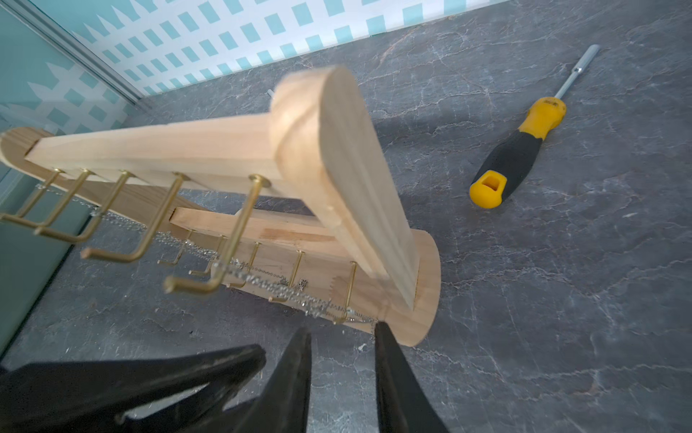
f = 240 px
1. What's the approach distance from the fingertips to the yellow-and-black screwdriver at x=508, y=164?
5in
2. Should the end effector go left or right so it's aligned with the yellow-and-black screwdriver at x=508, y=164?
right
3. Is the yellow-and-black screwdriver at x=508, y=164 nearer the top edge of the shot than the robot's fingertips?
yes
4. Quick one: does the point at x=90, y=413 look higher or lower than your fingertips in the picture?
lower
